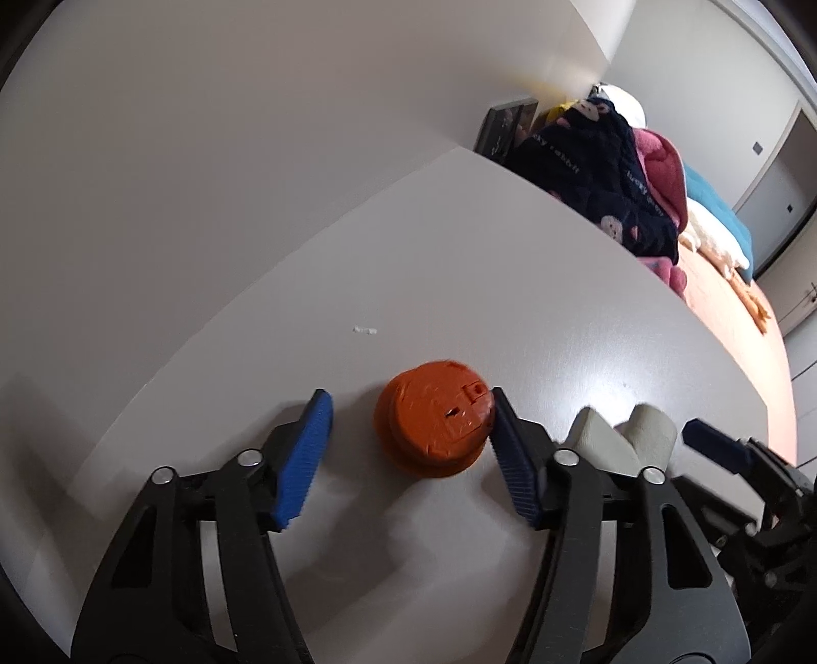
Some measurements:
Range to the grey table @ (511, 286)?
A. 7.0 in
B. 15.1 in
A

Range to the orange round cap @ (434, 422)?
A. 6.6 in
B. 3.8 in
B

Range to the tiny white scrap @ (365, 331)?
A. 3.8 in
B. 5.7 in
B

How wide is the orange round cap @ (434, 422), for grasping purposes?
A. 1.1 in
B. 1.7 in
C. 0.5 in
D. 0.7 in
B

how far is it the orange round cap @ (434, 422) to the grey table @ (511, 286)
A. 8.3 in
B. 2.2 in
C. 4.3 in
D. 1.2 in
C

